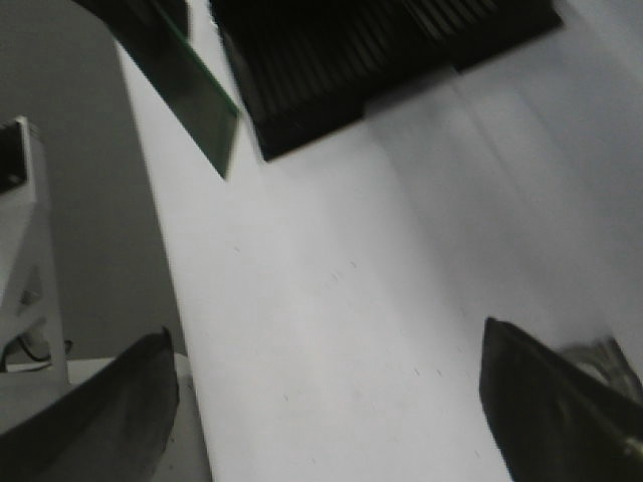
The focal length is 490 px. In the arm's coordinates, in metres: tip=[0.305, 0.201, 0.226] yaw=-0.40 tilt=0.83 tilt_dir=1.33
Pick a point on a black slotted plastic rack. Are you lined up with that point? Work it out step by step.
Black slotted plastic rack: at (308, 60)
Where the gripper would land if lowered vertically: (393, 432)
Offset right in the image ≈ -0.044 m
Offset up in the image ≈ 0.290 m
Image right, in the arm's axes = (cos(yaw), sin(yaw)) = (cos(-0.40), sin(-0.40)) = (0.921, -0.389)
Image up, in the arm's axes = (-sin(yaw), cos(yaw)) = (0.389, 0.921)
Move = offset right × image right + offset up × image up = -0.044 × (0.921, -0.389) + 0.290 × (0.389, 0.921) = (0.072, 0.284) m
New position = tip + move = (0.305, 0.201) + (0.072, 0.284) = (0.377, 0.485) m
Length of the move = √(0.072² + 0.284²) = 0.293 m
Lined up (within 0.02 m)? 0.293 ≥ 0.02, so no
